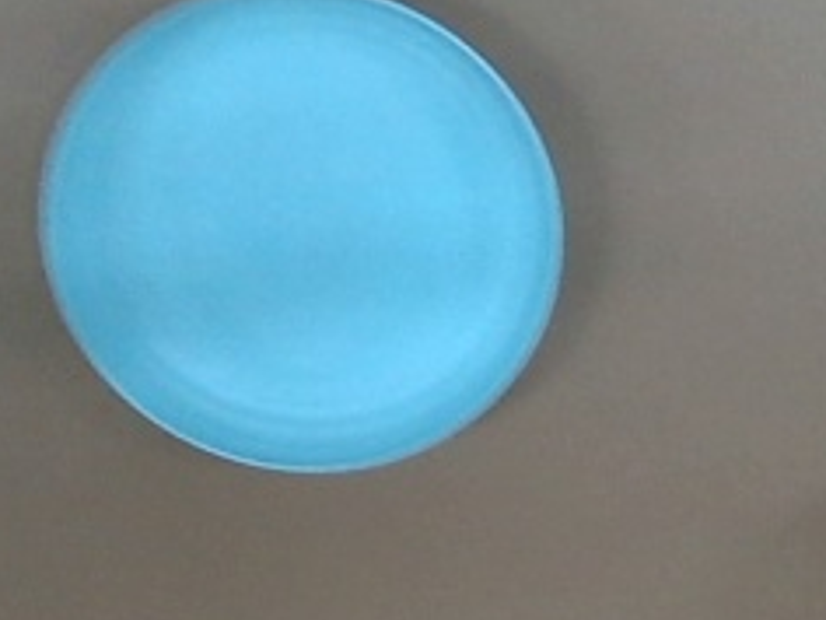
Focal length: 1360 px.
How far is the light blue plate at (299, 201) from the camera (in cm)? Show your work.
True size ≈ 20.6 cm
Edges: (67, 108), (533, 342)
Apparent size = √((533 − 67)² + (342 − 108)²) = 521 px
Depth = focal length × true size / apparent size = 1360 × 20.6 / 521 = 53.8 cm
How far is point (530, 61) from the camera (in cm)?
52.6
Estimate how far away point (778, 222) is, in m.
0.546
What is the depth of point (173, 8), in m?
0.516
